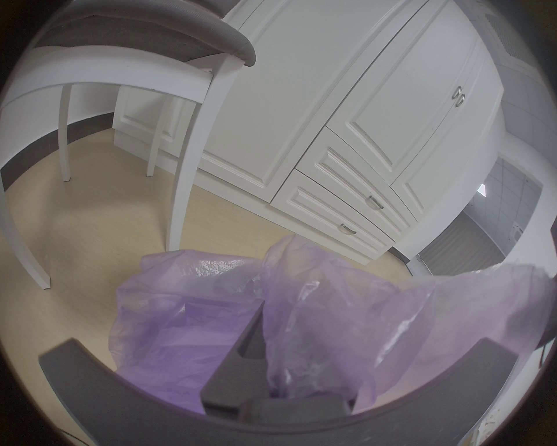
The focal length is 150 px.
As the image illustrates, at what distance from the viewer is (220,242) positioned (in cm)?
45.3

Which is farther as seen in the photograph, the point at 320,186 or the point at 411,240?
the point at 411,240

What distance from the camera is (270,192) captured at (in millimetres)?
589

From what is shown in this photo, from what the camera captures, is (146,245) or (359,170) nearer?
(146,245)

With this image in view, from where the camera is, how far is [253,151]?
48.8cm

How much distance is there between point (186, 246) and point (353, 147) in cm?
63.0

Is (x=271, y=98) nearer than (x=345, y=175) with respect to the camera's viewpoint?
Yes

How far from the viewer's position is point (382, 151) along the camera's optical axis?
0.474 metres

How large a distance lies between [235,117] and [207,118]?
0.335m

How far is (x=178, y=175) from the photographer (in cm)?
19.7

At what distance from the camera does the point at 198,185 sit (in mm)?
576

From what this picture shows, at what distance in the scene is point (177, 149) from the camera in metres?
0.463

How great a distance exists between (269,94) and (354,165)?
0.384 meters

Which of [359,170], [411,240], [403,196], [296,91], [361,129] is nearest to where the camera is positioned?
[296,91]

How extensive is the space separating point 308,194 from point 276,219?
190 millimetres

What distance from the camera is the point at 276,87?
1.182 feet

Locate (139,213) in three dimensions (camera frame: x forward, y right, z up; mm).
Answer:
(339, -403, 29)

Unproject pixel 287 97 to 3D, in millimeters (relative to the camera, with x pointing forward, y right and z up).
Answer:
(379, 29, 390)

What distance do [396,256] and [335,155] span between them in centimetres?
205.4

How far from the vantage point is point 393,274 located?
1198mm

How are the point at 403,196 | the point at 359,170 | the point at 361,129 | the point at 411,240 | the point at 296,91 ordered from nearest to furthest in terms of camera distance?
1. the point at 296,91
2. the point at 361,129
3. the point at 359,170
4. the point at 403,196
5. the point at 411,240

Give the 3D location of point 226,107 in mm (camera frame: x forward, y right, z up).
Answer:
(393, -166, 372)

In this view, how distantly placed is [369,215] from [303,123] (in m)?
0.512
